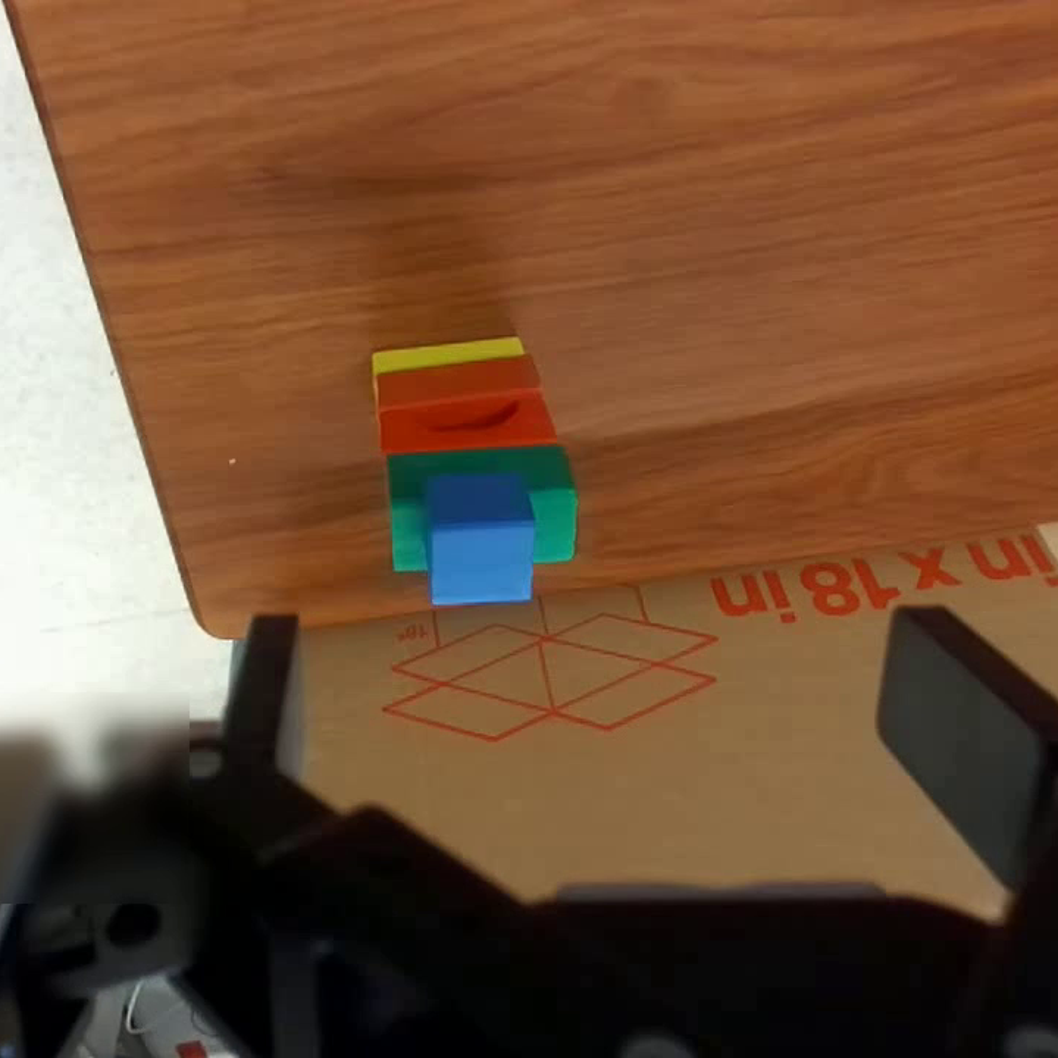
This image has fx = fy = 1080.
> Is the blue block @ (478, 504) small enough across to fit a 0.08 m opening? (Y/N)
Y
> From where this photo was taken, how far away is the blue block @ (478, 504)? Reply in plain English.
The camera is 0.324 m from the blue block @ (478, 504).
